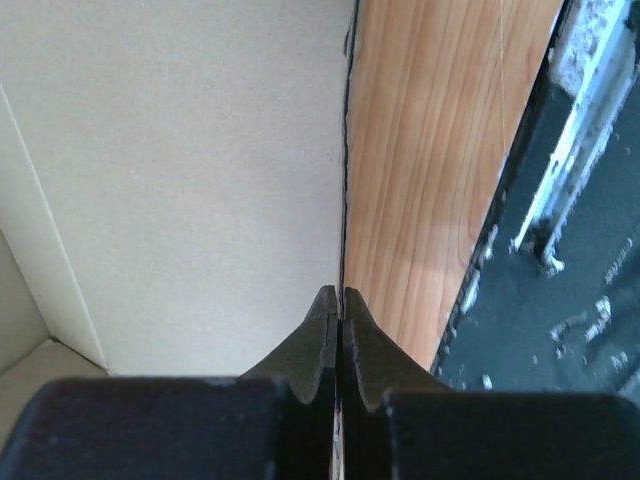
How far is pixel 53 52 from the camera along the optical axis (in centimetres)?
19.2

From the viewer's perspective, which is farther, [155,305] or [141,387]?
[155,305]

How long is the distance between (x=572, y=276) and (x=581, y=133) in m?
0.047

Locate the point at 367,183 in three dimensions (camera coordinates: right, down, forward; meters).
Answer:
(0.017, -0.020, 0.154)

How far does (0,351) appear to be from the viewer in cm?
30.6

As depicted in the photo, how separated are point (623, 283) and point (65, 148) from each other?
246 mm

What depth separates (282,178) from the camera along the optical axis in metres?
0.170

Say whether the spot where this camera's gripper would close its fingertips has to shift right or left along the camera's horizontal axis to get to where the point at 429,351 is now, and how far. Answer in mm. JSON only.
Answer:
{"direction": "right", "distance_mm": 39}

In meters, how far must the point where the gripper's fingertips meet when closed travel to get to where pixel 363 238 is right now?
0.028

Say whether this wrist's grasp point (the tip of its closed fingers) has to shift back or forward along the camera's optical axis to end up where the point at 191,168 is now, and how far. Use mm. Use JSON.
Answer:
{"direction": "forward", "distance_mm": 40}

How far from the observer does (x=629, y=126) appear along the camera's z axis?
0.108 metres

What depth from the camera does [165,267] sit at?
234mm

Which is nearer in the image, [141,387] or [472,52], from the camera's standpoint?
[141,387]

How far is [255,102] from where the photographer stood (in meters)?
0.158

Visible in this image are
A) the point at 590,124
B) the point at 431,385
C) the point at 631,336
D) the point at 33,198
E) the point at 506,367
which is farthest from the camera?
the point at 33,198

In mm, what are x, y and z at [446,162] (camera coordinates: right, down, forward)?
(41, -25, 137)

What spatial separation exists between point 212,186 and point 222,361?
0.116 m

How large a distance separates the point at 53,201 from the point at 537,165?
9.77 inches

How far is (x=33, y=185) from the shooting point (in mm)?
248

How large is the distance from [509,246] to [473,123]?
43 millimetres

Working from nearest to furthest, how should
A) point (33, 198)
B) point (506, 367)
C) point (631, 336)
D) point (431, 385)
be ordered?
point (431, 385) → point (631, 336) → point (506, 367) → point (33, 198)

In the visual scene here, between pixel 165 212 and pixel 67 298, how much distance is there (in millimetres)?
141

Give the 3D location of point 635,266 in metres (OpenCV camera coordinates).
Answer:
(0.094, 0.008, 0.123)

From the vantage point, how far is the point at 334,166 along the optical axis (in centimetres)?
15.7

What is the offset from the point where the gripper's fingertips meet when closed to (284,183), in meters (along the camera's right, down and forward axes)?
(-0.021, -0.041, 0.022)

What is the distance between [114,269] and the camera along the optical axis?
0.257 metres
